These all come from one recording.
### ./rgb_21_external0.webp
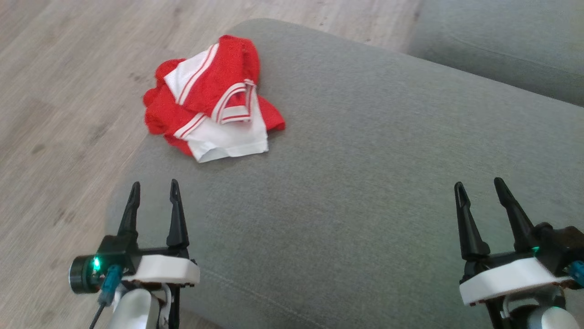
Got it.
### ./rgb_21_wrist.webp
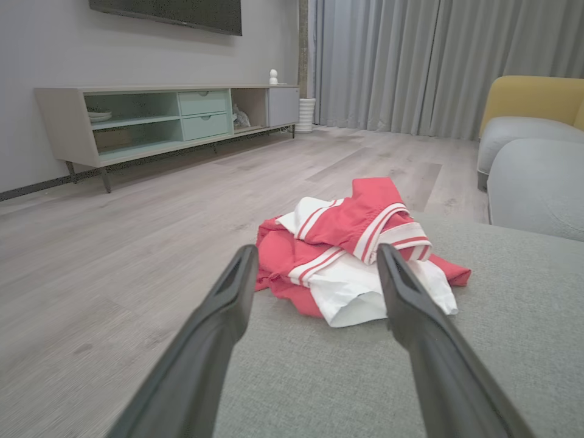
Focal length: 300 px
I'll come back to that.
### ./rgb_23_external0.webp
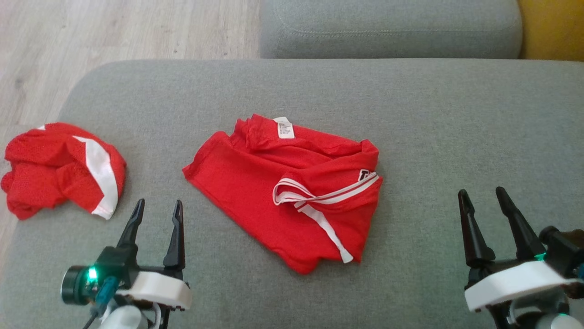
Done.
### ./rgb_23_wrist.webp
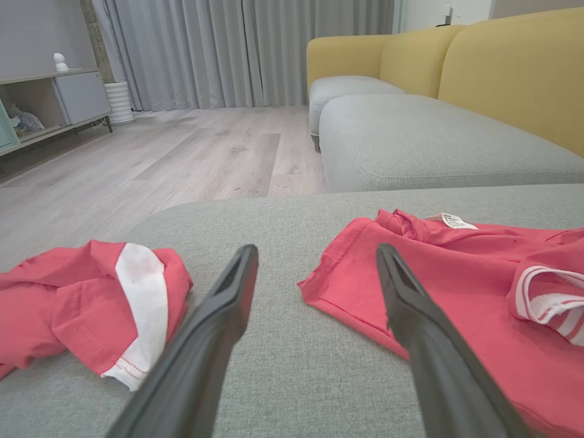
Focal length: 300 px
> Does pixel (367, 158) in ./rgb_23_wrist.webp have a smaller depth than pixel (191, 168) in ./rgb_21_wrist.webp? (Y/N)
Y.
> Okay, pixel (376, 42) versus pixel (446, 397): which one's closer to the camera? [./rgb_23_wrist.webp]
Pixel (446, 397).
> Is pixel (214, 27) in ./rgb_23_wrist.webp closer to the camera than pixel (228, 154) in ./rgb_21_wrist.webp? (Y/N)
N.
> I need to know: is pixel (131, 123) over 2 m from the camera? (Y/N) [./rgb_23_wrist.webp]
Y.
